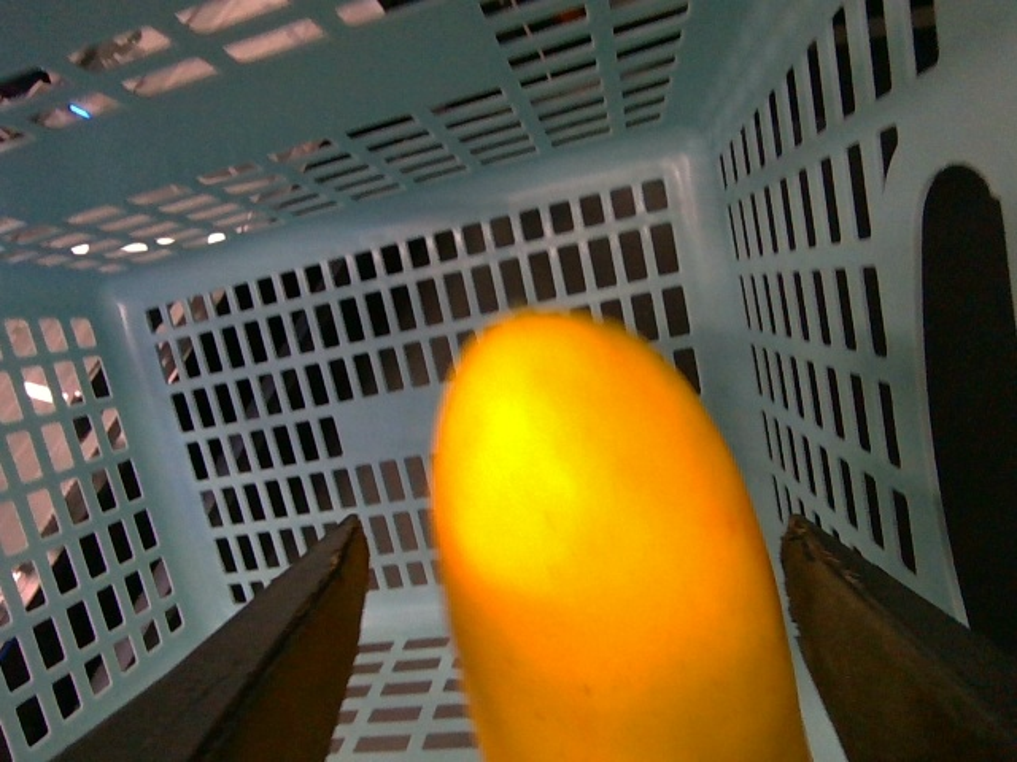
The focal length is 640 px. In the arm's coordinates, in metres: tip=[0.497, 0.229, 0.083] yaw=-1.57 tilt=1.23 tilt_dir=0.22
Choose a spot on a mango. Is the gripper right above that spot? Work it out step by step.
Mango: pixel (598, 524)
Going straight down, the gripper lands at: (559, 530)
Error right in the picture ≈ 0.012 m
Error up in the picture ≈ -0.007 m
Picture right, in the arm's axes = (cos(yaw), sin(yaw)) = (cos(-1.57), sin(-1.57)) = (0.001, -1.000)
Picture up, in the arm's axes = (-sin(yaw), cos(yaw)) = (1.000, 0.001)
Move = error right · picture right + error up · picture up = 0.012 · (0.001, -1.000) + (-0.007) · (1.000, 0.001) = (-0.007, -0.012) m
Goal = tip + move = (0.497, 0.229) + (-0.007, -0.012) = (0.490, 0.217) m
Length of the move = √((-0.007)² + (-0.012)²) = 0.014 m
Lined up (within 0.02 m)? 0.014 < 0.02, so yes
